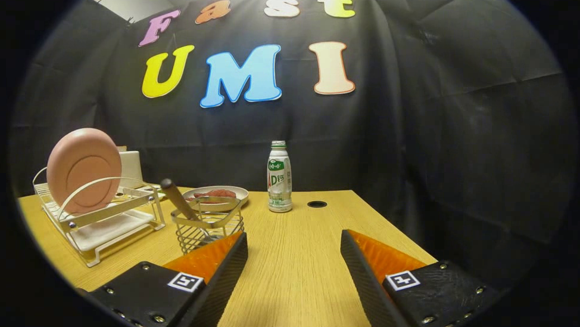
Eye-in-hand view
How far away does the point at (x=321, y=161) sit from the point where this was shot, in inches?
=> I'd say 28.6 in.
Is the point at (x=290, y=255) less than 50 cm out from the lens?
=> Yep
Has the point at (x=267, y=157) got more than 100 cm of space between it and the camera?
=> Nope
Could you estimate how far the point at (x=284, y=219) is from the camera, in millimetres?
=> Around 429 mm.
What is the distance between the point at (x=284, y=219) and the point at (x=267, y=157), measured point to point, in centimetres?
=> It comes to 35.5 cm.
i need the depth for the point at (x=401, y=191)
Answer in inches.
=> Somewhere near 28.4 in.
